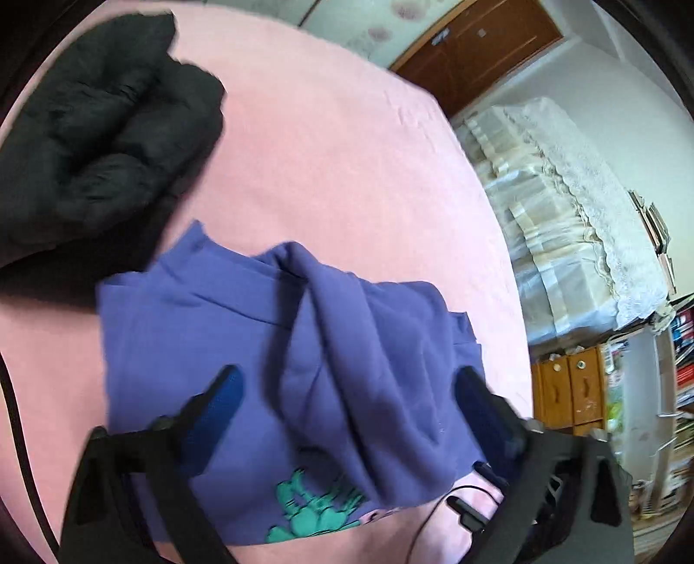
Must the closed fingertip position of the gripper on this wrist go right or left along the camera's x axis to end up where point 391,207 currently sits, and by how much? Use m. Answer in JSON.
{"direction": "right", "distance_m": 0.082}

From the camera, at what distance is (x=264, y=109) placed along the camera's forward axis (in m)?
0.389

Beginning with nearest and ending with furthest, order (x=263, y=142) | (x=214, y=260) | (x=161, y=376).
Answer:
(x=161, y=376), (x=214, y=260), (x=263, y=142)

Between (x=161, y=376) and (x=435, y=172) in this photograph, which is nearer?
(x=161, y=376)

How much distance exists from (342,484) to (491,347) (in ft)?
1.445

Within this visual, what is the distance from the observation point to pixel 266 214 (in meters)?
0.326

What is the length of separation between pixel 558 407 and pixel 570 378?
6.51 inches

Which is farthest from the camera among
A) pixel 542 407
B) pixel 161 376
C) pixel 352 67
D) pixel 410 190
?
pixel 542 407

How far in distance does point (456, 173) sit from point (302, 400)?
82.6 centimetres

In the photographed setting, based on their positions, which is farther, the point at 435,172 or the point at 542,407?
the point at 542,407

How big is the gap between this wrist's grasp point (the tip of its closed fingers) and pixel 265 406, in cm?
14.1

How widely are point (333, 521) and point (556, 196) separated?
62.25 inches

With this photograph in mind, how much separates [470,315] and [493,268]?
226 mm

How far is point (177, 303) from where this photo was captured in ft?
0.673

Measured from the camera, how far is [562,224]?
3.195ft

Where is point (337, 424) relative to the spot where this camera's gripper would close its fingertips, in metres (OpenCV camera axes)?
(-0.009, 0.072, 0.071)

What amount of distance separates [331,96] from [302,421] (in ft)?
2.260

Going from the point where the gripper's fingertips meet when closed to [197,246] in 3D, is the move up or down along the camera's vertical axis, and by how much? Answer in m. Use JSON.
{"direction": "up", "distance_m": 0.083}

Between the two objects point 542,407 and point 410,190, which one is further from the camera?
point 542,407

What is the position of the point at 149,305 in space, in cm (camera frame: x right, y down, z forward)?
(-17.3, 0.9, 18.4)

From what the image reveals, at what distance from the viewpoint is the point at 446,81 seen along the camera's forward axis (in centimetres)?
174.5

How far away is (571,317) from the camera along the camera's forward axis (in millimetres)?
895

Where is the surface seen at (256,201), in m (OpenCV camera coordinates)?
(-0.123, -0.123, 0.322)

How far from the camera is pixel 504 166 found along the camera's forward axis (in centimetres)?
125.0

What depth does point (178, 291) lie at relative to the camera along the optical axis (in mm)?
207

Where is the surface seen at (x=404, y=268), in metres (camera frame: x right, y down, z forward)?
(0.094, -0.044, 0.438)

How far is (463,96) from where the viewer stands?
1.862m
